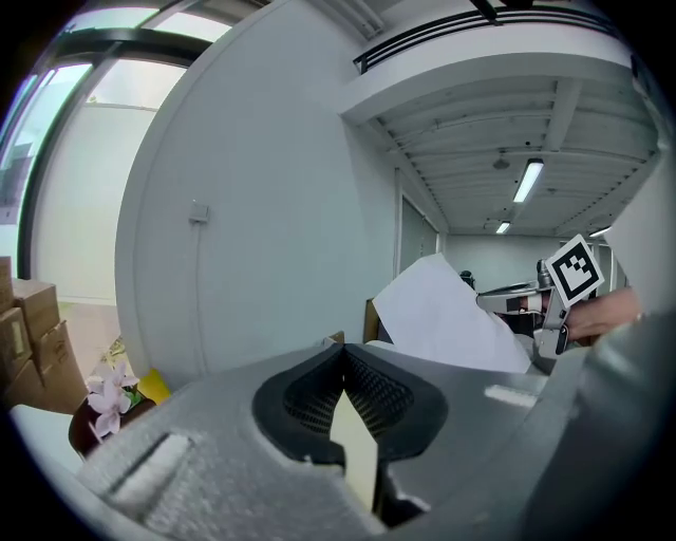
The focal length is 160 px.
- the spot at pixel (314, 163) depth estimate (meters): 0.99
- the spot at pixel (405, 159) z distance from camera (meters): 1.86
- farther from viewpoint the spot at pixel (387, 284) vs the spot at pixel (370, 302): spot at pixel (387, 284)
- farther target (the spot at pixel (297, 254), the spot at pixel (456, 159)): spot at pixel (456, 159)
- the spot at pixel (351, 276) depth value (meters): 1.35
- Distance (the spot at pixel (314, 163), the spot at pixel (370, 302)) (meters): 1.32
- distance the spot at pixel (297, 254) to the spot at pixel (351, 276) (meters): 0.55
